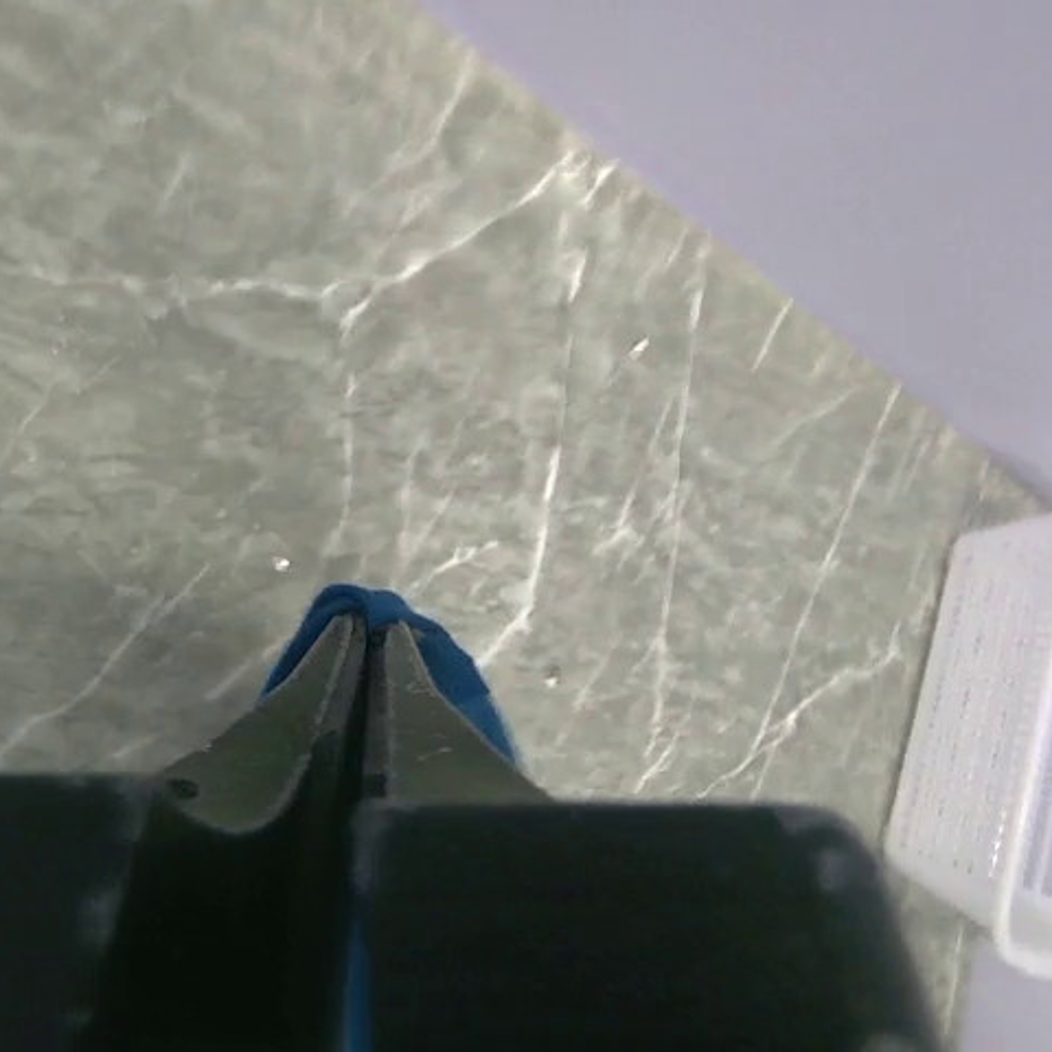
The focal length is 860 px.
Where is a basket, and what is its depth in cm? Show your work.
Location: (1002, 812)
Endpoints: (998, 529), (998, 947)
Size in the image = 947 - 529 = 418 px
Physical size ≈ 30.8 cm
Depth = focal length * physical size / size in the image = 860 * 30.8 / 418 = 63.4 cm
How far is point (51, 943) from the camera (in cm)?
3.0
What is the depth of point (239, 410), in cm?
37.0
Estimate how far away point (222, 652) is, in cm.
37.1
